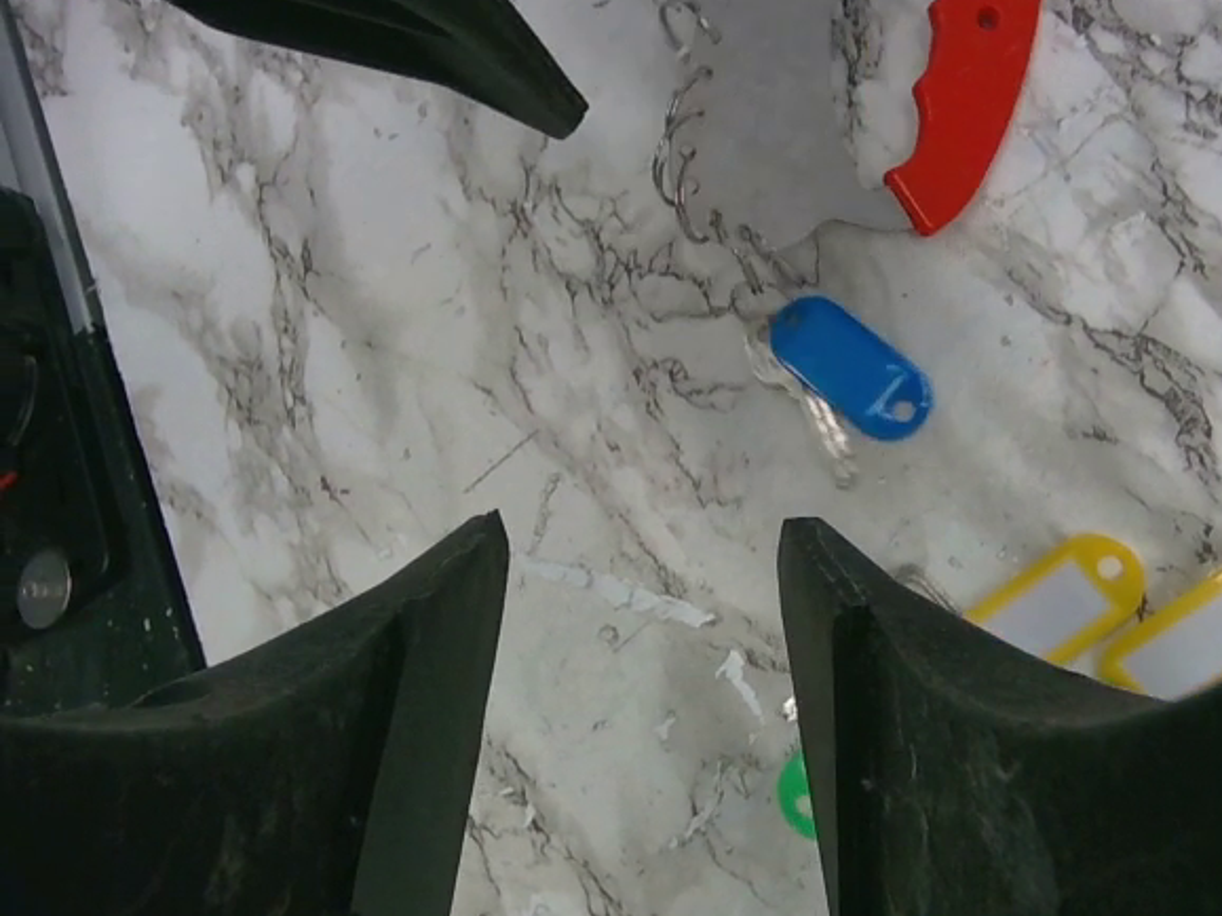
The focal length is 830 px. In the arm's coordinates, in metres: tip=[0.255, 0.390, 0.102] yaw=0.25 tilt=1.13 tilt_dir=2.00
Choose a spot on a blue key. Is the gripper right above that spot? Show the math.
Blue key: at (824, 345)
Spot straight below the gripper: (762, 557)
Gap right in the picture ≈ 0.021 m
Gap up in the picture ≈ 0.054 m
Picture right, in the arm's axes = (cos(yaw), sin(yaw)) = (cos(0.25), sin(0.25)) = (0.969, 0.247)
Picture up, in the arm's axes = (-sin(yaw), cos(yaw)) = (-0.247, 0.969)
Move = gap right * picture right + gap up * picture up = 0.021 * (0.969, 0.247) + 0.054 * (-0.247, 0.969) = (0.007, 0.058) m
New position = tip + move = (0.255, 0.390) + (0.007, 0.058) = (0.262, 0.448) m
Distance to move = sqrt(0.007^2 + 0.058^2) = 0.058 m
Lined up (within 0.02 m)? 0.058 >= 0.02, so no
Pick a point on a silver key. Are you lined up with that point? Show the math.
Silver key: at (767, 366)
Spot straight below the gripper: (762, 557)
Gap right in the picture ≈ 0.003 m
Gap up in the picture ≈ 0.053 m
Picture right, in the arm's axes = (cos(yaw), sin(yaw)) = (cos(0.25), sin(0.25)) = (0.969, 0.247)
Picture up, in the arm's axes = (-sin(yaw), cos(yaw)) = (-0.247, 0.969)
Move = gap right * picture right + gap up * picture up = 0.003 * (0.969, 0.247) + 0.053 * (-0.247, 0.969) = (-0.010, 0.052) m
New position = tip + move = (0.255, 0.390) + (-0.010, 0.052) = (0.245, 0.442) m
Distance to move = sqrt((-0.010)^2 + 0.052^2) = 0.053 m
Lined up (within 0.02 m)? 0.053 >= 0.02, so no
